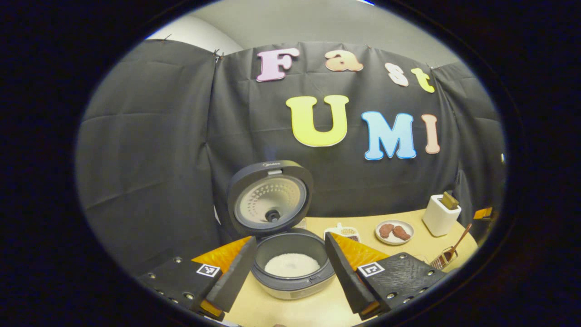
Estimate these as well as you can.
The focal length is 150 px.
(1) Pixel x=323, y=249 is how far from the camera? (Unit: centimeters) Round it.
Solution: approximately 36 cm
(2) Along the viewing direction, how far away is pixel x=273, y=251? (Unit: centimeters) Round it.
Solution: approximately 40 cm
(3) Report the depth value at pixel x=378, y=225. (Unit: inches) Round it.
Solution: approximately 23 in
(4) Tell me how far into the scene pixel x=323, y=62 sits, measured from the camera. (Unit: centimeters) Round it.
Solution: approximately 67 cm
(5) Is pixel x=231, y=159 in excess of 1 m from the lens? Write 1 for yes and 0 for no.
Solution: 0
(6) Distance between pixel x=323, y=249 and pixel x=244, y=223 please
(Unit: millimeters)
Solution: approximately 245 mm
